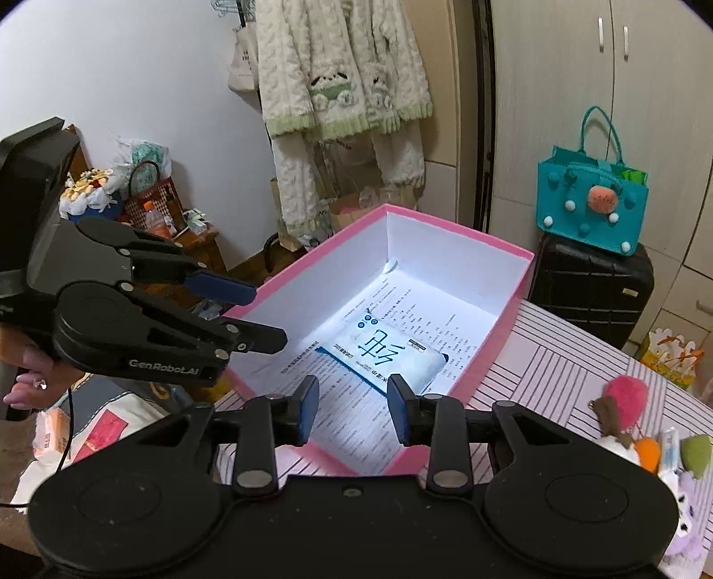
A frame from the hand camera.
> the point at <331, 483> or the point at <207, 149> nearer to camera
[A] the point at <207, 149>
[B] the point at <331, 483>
B
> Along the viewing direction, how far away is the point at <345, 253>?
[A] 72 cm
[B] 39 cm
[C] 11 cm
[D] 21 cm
B
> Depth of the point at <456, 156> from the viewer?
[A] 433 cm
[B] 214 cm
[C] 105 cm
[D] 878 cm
C
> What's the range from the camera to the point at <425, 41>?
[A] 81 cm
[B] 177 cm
A
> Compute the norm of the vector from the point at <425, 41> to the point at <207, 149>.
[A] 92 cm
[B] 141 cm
A
